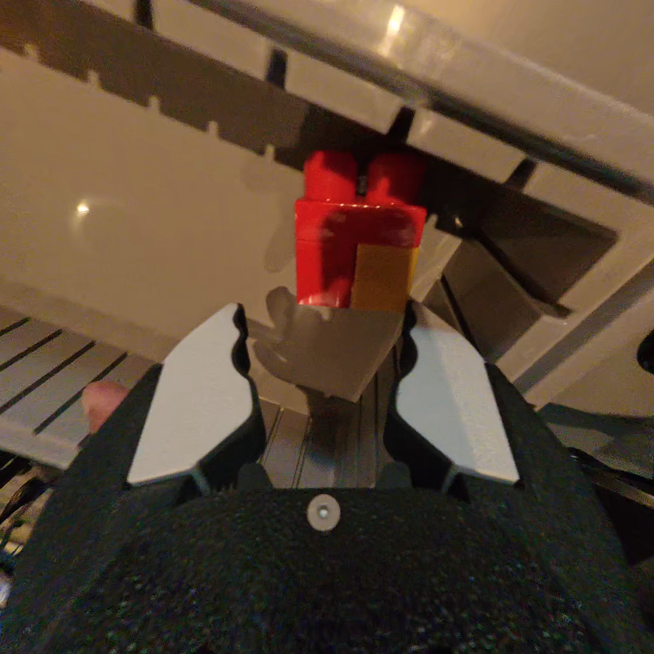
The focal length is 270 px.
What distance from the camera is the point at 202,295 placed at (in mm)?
215

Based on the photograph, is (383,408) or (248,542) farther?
(383,408)

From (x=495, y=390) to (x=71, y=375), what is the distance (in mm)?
310

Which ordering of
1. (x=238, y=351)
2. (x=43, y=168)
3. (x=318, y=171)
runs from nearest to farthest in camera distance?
(x=238, y=351) → (x=318, y=171) → (x=43, y=168)

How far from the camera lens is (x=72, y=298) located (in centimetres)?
23.9

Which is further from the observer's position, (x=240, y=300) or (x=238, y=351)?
(x=240, y=300)

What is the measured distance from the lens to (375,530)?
4.7 cm

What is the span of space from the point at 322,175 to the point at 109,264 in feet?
0.63

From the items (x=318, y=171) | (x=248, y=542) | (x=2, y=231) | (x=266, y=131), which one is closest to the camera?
(x=248, y=542)

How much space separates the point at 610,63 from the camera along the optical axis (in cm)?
11.5

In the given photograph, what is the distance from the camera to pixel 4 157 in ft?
0.59

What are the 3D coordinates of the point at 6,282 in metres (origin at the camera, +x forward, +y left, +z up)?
(0.243, 0.283, 0.039)

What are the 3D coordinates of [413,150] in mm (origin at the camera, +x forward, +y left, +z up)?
(136, -43, 88)

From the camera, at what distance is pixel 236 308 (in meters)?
0.12

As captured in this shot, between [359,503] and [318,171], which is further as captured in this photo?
[318,171]

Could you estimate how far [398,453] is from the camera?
73 mm

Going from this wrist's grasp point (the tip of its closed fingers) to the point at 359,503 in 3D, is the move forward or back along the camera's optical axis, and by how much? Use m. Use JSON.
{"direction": "back", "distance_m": 0.093}

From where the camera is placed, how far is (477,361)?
0.09 m

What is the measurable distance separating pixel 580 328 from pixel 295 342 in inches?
6.97

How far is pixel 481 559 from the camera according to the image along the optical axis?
43 millimetres

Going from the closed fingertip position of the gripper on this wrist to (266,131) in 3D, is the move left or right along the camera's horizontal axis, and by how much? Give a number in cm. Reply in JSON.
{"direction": "left", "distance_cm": 3.2}

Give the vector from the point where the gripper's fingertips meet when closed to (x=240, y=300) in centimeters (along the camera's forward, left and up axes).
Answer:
(6.9, 6.6, 0.9)

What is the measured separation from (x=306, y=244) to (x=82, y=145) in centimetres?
16.1

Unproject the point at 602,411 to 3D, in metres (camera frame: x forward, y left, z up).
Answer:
(0.220, -0.221, -0.068)

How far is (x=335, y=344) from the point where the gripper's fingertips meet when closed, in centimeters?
8.3

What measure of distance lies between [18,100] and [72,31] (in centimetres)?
5.9

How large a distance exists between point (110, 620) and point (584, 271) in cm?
12.3
